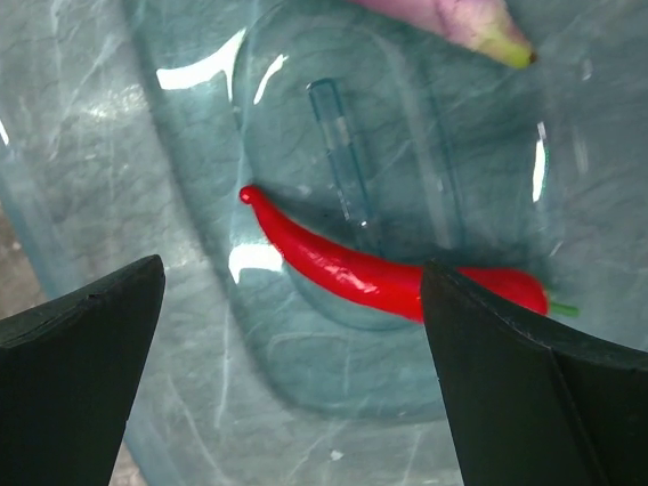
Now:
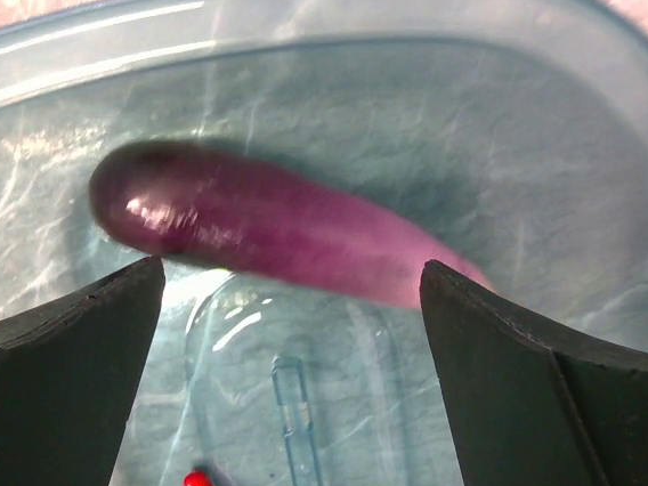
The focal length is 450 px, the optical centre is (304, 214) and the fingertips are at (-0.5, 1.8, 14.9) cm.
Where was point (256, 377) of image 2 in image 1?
[299, 115]
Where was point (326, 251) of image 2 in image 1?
out of view
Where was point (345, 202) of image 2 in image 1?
out of view
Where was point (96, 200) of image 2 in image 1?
out of view
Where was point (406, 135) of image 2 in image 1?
out of view
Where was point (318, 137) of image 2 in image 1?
out of view
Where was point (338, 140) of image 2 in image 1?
out of view
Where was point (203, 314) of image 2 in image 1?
[242, 61]
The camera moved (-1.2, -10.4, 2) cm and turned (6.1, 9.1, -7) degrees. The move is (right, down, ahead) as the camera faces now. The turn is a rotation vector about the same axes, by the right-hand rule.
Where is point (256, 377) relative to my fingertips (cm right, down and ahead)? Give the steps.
Match in image 1: (299, 115)
Lens distortion: small
Without the rotation = (299, 115) rotated by (-6.1, -9.1, 7) degrees = (237, 159)
Shift in y = 159 - 377 = -218 px
Pixels from centre = 159 - 214 = -55 px
Depth = (focal length × move down - pixels from centre × move ahead) / shift = (450 × (-10.4) - (-55) × 2) / (-218) = (-4680 - (-110)) / (-218) = -4570 / (-218) = 21.0 cm
Right of the camera = (x - centre x) × depth / focal length = (256 - 304) × 21.0 / 450 = -2.2 cm
Down from the camera = (y - centre y) × depth / focal length = (377 - 214) × 21.0 / 450 = 7.6 cm
From the fingertips = (right, down, depth) - fingertips = (-2.2, 7.6, 21.0) - (-0.5, 1.8, 14.9) = (-1.7, 5.8, 6.1) cm
Would closing now pinch that exact spot? no
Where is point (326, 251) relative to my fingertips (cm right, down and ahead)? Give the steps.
Match in image 1: out of view, so can't triangulate
Estimated depth ≈ 15.9 cm
Right of the camera = (x - centre x) × depth / focal length = (326 - 304) × 15.9 / 450 = 0.8 cm
Down from the camera = (y - centre y) × depth / focal length = (251 - 214) × 15.9 / 450 = 1.3 cm
From the fingertips = (right, down, depth) - fingertips = (0.8, 1.3, 15.9) - (-0.5, 1.8, 14.9) = (1.3, -0.5, 1.0) cm
Would closing now pinch that exact spot? maybe
